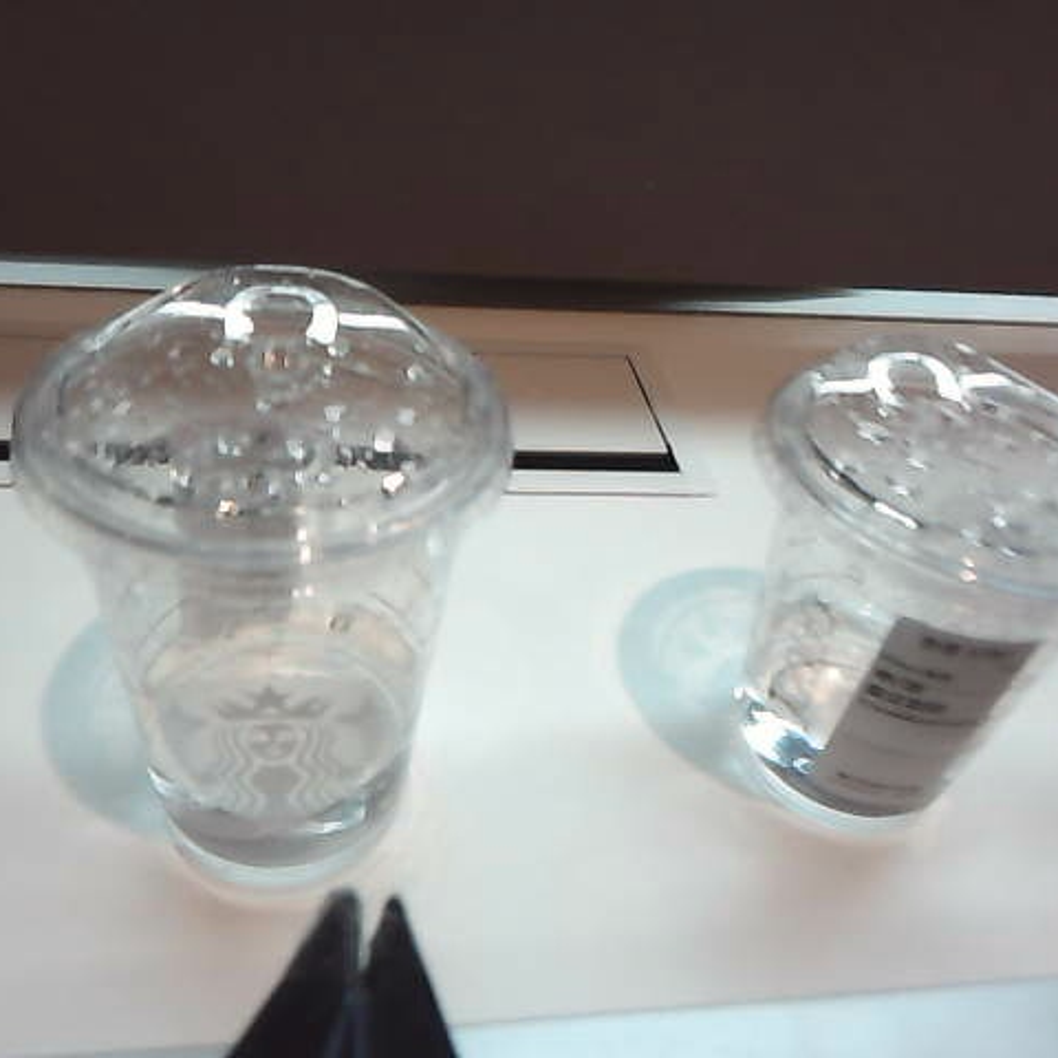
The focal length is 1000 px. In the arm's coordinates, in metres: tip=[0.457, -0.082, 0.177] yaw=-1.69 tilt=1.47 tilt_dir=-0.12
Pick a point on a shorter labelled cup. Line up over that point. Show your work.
Shorter labelled cup: at (933, 585)
Spot straight below the gripper: below the image
Error right in the image ≈ 0.111 m
Error up in the image ≈ 0.116 m
Image right, in the arm's axes = (cos(yaw), sin(yaw)) = (cos(-1.69), sin(-1.69)) = (-0.119, -0.993)
Image up, in the arm's axes = (-sin(yaw), cos(yaw)) = (0.993, -0.119)
Move = error right * image right + error up * image up = 0.111 * (-0.119, -0.993) + 0.116 * (0.993, -0.119) = (0.102, -0.124) m
Target = tip + move = (0.457, -0.082) + (0.102, -0.124) = (0.559, -0.206) m
Length of the move = sqrt(0.102^2 + (-0.124)^2) = 0.161 m
Already lined up (within 0.02 m)? 0.161 >= 0.02, so no
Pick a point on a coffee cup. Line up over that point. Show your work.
Coffee cup: at (265, 567)
Spot straight below the gripper: below the image
Error right in the image ≈ -0.026 m
Error up in the image ≈ 0.082 m
Image right, in the arm's axes = (cos(yaw), sin(yaw)) = (cos(-1.69), sin(-1.69)) = (-0.119, -0.993)
Image up, in the arm's axes = (-sin(yaw), cos(yaw)) = (0.993, -0.119)
Move = error right * image right + error up * image up = -0.026 * (-0.119, -0.993) + 0.082 * (0.993, -0.119) = (0.085, 0.016) m
Target = tip + move = (0.457, -0.082) + (0.085, 0.016) = (0.542, -0.066) m
Length of the move = sqrt(0.085^2 + 0.016^2) = 0.086 m
Already lined up (within 0.02 m)? 0.086 >= 0.02, so no
